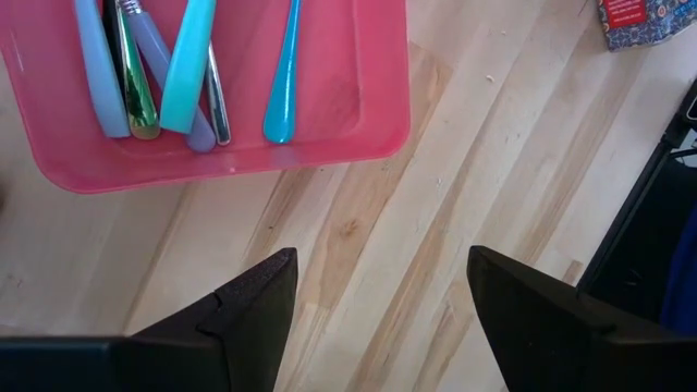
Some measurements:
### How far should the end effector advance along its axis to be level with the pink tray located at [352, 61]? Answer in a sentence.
Only counting the approach direction, the pink tray located at [352, 61] is forward of the fingertip plane by 173 millimeters.

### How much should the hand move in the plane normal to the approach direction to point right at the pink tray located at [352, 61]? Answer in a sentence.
Aligning the claw with the pink tray located at [352, 61] in the gripper's frame takes 10 millimeters left and 62 millimeters up.

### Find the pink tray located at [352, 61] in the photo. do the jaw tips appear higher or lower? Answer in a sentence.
The jaw tips are lower in the photo.

